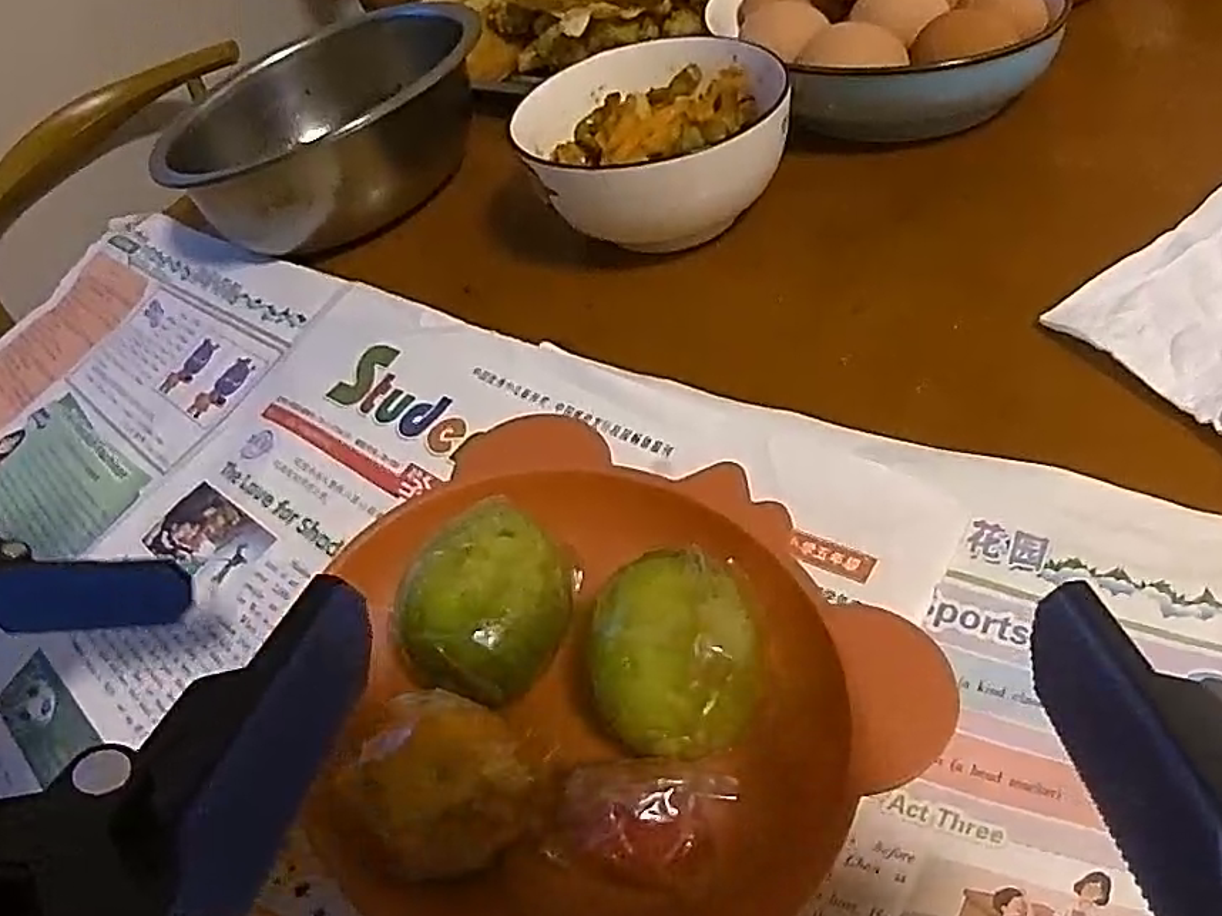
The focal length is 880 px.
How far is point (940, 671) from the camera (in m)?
0.180
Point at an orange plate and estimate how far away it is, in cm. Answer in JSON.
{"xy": [855, 710], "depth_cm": 17.5}
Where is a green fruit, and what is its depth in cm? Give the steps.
Location: (674, 626)
Edges: (588, 653), (759, 653)
Size in pixels = 759 − 588 = 171 px
Physical size ≈ 3.8 cm
Distance from the camera = focal length × physical size / size in pixels = 880 × 3.8 / 171 = 19.6 cm
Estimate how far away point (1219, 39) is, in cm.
43.6
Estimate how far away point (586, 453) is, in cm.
24.6
